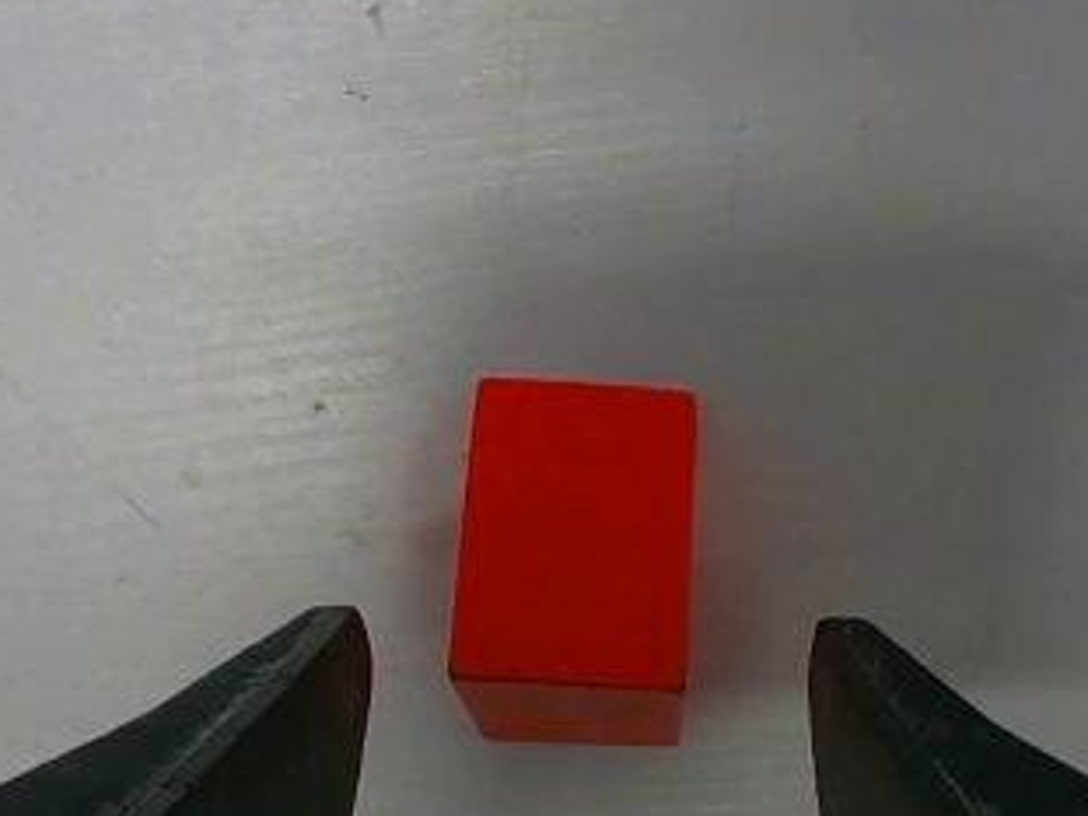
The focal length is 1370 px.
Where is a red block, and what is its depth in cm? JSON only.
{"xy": [568, 639], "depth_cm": 14.1}
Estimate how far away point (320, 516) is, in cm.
16.2
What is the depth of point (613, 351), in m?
0.152
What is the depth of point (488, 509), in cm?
14.5
